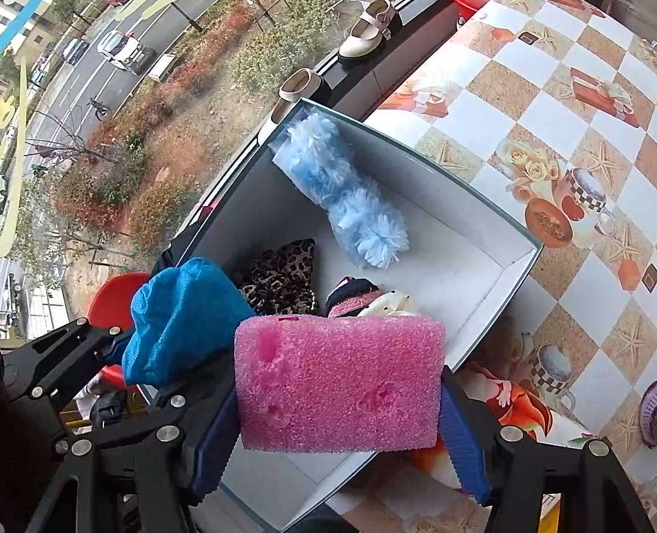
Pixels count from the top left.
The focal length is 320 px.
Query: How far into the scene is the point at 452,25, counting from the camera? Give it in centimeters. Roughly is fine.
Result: The camera is 84 centimeters from the point at 452,25.
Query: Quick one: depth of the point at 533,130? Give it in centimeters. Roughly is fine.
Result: Depth: 26 centimeters.
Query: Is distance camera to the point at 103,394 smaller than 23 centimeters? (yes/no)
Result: No
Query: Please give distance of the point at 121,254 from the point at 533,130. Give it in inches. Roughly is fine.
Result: Estimated: 82 inches.
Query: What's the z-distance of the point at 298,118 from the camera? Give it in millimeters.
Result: 227 millimeters or so.
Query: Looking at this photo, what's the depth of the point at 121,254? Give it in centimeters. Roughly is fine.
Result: It's 169 centimeters away.
